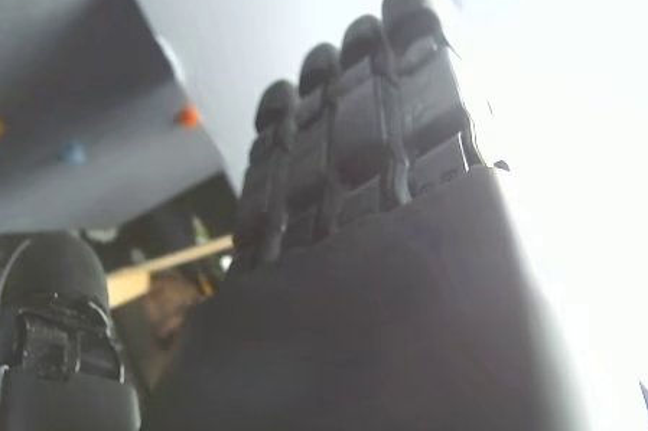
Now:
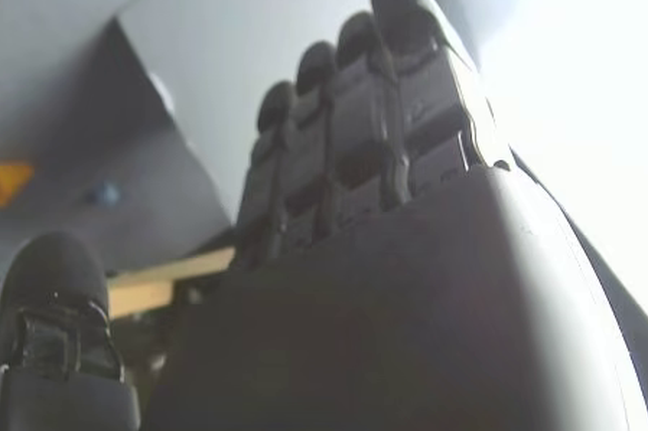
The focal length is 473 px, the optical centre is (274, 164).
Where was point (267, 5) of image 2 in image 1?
out of view
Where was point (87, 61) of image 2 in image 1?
[79, 16]
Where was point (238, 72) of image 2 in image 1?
[258, 50]
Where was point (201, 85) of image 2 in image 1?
[216, 60]
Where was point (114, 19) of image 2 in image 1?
out of view
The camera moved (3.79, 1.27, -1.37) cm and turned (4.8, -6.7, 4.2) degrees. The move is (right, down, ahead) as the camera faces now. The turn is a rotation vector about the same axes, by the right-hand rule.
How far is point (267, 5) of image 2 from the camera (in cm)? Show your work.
In image 1: out of view, so can't triangulate
Depth by eye ~ 27.3 cm
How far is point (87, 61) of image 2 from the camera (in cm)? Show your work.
In image 1: (79, 16)
Lens distortion: small
Without the rotation = (79, 16) rotated by (-4.8, 6.7, -4.2) degrees = (136, 75)
Disparity in x = 136 - 87 = 49 px
Pixels from centre = 136 - 274 = -138 px
Depth = (focal length * move right - pixels from centre * move ahead) / disparity = (473 * 3.79 - (-138) * (-1.37)) / 49 = (1792.67 - 189.06) / 49 = 1603.61 / 49 = 32.7 cm
